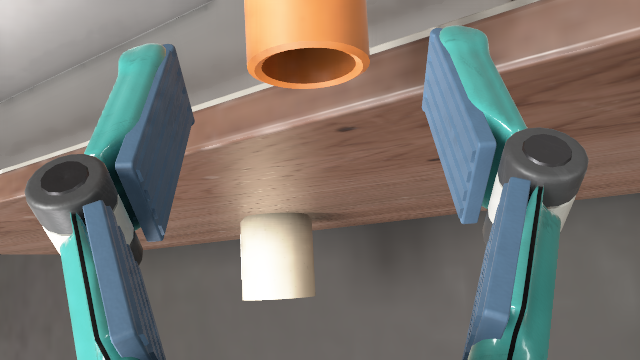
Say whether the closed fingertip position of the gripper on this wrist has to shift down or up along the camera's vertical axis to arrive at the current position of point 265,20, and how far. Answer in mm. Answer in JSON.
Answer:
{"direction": "up", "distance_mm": 22}

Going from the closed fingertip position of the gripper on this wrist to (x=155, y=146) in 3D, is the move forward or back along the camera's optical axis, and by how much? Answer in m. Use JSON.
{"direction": "back", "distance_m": 0.017}

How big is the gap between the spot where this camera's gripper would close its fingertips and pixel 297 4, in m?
0.026

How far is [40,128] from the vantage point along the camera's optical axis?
0.726 meters

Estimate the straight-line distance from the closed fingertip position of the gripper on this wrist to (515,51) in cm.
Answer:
8.8

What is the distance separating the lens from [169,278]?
966mm

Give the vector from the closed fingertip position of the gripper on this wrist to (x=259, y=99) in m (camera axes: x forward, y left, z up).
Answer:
(0.115, 0.024, 0.017)

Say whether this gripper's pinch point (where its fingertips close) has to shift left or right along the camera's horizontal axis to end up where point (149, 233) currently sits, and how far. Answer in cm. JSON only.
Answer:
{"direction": "left", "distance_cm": 3.4}

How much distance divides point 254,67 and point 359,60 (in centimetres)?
2.9

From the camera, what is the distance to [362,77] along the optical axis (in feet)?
0.716

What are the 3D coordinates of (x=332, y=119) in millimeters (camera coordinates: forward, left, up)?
(230, -5, 26)

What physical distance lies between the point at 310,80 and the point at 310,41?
3.1 cm

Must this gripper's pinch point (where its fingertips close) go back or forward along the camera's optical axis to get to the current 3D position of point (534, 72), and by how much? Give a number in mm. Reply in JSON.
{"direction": "forward", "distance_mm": 52}

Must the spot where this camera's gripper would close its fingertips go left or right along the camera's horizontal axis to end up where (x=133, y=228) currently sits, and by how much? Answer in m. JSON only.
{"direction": "left", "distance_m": 0.036}

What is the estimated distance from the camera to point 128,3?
543 mm

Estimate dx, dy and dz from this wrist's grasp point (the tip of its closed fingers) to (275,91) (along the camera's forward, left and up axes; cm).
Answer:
(11.0, 1.7, 2.0)

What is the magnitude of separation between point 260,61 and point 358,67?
0.029 meters

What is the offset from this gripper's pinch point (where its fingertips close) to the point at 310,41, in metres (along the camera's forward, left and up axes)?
(0.004, -0.001, 0.016)

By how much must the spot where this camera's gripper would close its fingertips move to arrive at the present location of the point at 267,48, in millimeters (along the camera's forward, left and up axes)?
(7, 10, 15)

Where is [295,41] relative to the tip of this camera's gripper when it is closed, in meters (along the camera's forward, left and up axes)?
(0.004, 0.003, 0.016)
